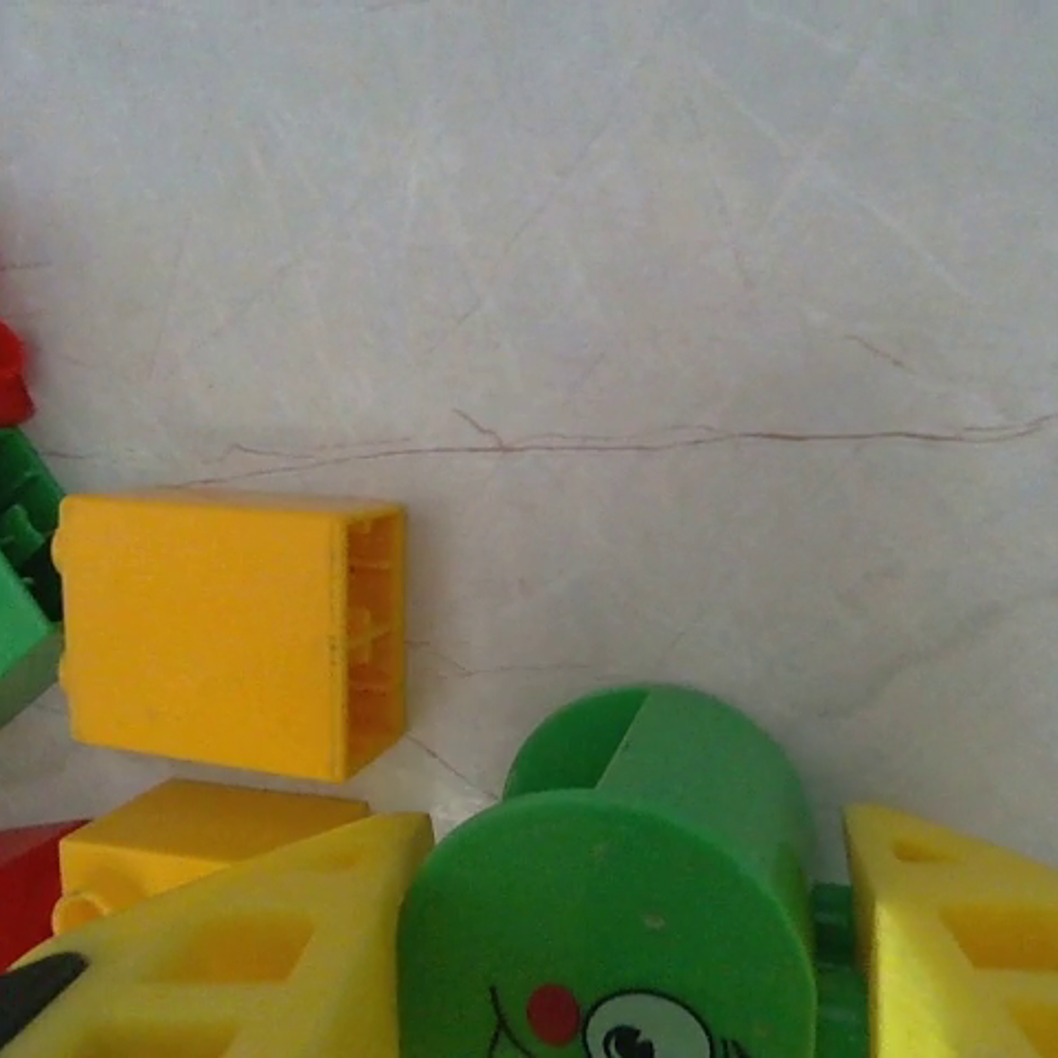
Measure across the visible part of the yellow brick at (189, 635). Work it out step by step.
Real size ≈ 4.1 cm
Edge pixels: (67, 635), (402, 635)
Size in the image = 402 - 67 = 335 px
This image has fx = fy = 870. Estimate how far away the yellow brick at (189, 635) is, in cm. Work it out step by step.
Distance = focal length · real size / size in the image = 870 · 4.1 / 335 = 10.6 cm
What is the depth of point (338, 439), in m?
0.11
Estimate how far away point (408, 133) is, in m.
0.10
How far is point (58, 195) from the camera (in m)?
0.12
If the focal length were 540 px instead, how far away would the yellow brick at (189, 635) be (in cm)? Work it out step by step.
Distance = focal length · real size / size in the image = 540 · 4.1 / 335 = 6.6 cm
